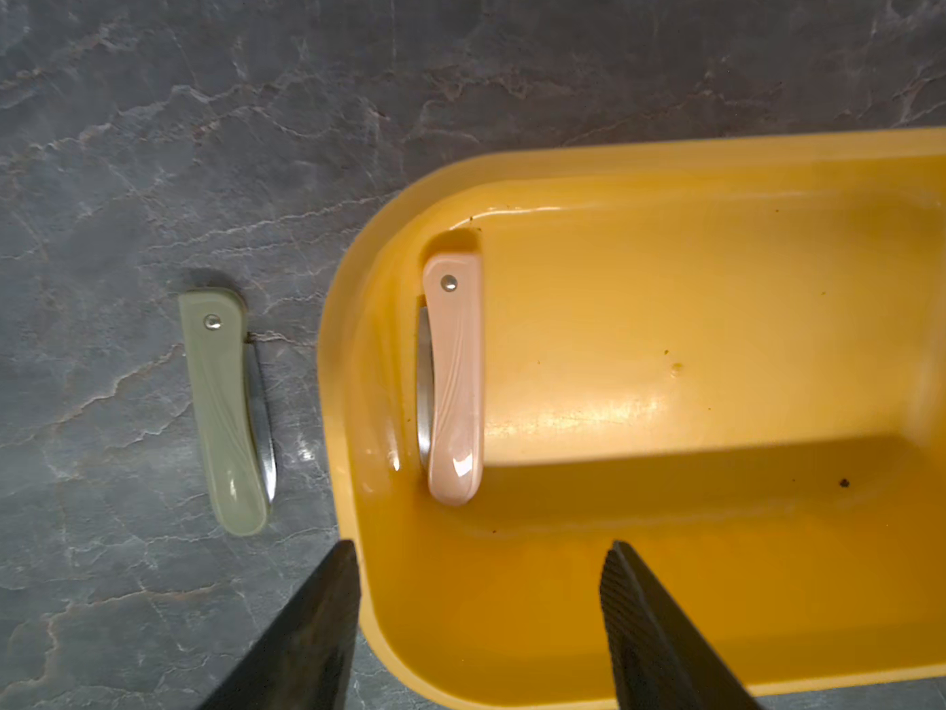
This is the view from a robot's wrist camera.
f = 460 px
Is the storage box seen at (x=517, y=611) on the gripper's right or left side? My answer: right.
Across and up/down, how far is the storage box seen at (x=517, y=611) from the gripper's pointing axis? You'd move 0.6 inches right and 2.8 inches down.
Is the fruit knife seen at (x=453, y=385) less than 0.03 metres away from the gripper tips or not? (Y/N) N
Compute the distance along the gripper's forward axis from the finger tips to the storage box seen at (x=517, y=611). 1.4 inches along the approach axis.
